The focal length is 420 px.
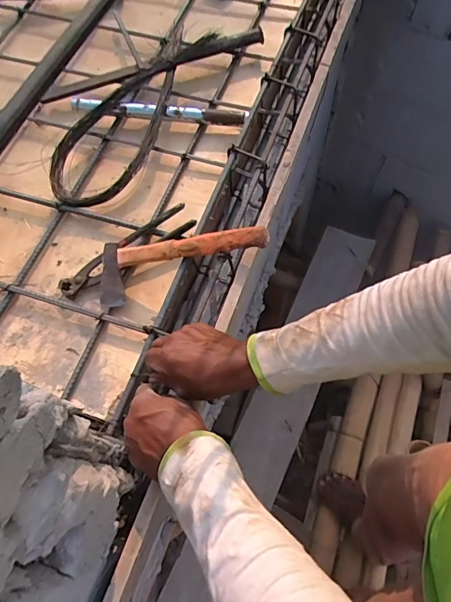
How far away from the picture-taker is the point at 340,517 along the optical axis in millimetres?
1194

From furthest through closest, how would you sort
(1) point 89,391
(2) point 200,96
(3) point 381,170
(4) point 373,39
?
(3) point 381,170 → (4) point 373,39 → (2) point 200,96 → (1) point 89,391

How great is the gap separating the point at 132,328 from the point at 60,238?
0.215 m

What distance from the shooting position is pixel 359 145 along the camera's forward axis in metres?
1.519

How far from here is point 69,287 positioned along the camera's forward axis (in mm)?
626

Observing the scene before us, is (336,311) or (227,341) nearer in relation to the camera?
(336,311)

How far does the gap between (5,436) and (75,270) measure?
1.650ft

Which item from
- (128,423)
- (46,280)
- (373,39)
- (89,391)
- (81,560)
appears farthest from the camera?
(373,39)

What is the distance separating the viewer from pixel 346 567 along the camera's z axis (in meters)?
1.158

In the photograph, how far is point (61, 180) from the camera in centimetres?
70.6

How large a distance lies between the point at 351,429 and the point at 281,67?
98.5 cm

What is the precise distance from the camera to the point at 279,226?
1.139m

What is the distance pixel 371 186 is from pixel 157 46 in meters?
1.129

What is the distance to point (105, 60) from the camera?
0.891 meters

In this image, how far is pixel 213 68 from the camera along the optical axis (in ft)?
2.722

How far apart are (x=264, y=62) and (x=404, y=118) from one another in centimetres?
72.9

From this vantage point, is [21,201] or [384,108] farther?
[384,108]

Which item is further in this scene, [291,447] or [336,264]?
[336,264]

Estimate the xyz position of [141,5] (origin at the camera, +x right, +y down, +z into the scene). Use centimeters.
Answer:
(-18.7, -66.1, 92.9)

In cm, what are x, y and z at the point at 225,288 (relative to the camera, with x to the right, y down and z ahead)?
(0.1, -2.0, 68.0)

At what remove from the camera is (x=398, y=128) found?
54.93 inches

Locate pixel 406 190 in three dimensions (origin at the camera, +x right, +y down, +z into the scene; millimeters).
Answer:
(685, -416, 1569)

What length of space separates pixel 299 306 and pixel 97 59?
3.002ft
